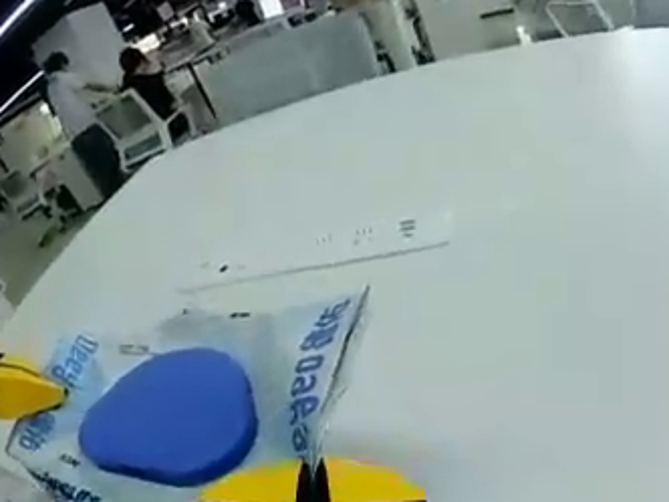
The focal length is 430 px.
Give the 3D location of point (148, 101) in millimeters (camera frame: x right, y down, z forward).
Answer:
(-1249, -1032, 2576)

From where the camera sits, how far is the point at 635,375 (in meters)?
0.194

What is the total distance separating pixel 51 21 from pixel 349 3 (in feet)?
15.720

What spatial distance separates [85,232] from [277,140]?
0.453 meters

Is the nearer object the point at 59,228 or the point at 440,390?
the point at 440,390

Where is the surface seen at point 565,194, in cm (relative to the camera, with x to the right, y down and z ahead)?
(21.0, -5.2, 34.4)

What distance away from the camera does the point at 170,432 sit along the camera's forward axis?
0.529 ft

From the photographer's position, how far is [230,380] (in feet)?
0.576

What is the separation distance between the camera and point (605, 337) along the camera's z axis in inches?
8.78

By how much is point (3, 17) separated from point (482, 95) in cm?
511.4

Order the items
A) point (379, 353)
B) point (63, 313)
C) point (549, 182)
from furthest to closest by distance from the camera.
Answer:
point (63, 313) > point (549, 182) > point (379, 353)

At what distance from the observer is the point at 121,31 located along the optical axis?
492.4 cm

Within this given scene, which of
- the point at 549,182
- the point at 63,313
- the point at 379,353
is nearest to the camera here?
the point at 379,353

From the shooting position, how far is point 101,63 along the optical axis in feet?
15.699

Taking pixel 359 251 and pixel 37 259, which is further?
pixel 37 259

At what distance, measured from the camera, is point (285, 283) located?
1.280 feet

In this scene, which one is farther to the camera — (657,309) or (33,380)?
(657,309)

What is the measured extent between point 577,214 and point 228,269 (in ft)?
1.141

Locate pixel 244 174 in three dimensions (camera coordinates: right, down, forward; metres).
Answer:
(-0.142, -0.123, 0.662)

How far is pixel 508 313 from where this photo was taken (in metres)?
0.271

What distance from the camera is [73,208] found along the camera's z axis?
397.6 cm

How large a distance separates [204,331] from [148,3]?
354.0cm

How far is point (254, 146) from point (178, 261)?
0.339 m
